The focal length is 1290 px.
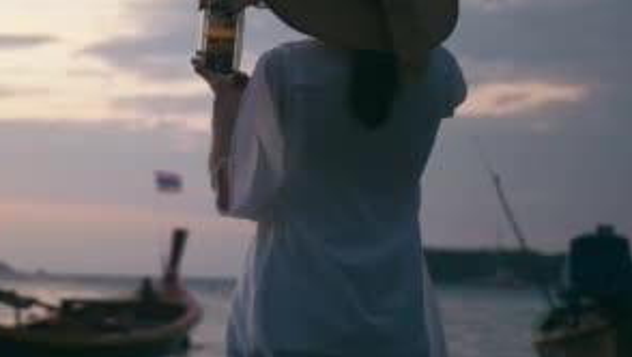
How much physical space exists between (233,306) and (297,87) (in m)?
0.50

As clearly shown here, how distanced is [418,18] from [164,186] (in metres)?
43.6

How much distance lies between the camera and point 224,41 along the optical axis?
2924mm

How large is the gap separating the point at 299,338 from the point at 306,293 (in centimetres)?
9

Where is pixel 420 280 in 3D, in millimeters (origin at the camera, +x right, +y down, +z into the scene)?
(221, 218, 2799)

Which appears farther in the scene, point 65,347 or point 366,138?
point 65,347

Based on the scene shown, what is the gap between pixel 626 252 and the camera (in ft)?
83.6

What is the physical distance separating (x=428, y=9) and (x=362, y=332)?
69 centimetres

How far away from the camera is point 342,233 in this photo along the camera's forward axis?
105 inches

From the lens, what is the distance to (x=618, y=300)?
26529 mm

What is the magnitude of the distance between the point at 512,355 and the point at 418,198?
41803 millimetres

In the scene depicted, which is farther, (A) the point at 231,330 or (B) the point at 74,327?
(B) the point at 74,327

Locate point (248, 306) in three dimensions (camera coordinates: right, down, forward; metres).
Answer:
(-0.14, 0.27, 2.70)

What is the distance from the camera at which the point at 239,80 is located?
281 centimetres

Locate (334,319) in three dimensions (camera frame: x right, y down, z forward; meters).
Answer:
(0.04, 0.29, 2.65)

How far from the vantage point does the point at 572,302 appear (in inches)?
1088

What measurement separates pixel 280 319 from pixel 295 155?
1.10 ft

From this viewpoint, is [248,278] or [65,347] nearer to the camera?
[248,278]

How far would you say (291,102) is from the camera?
103 inches

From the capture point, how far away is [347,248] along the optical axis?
2.66 metres

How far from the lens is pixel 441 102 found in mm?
2819
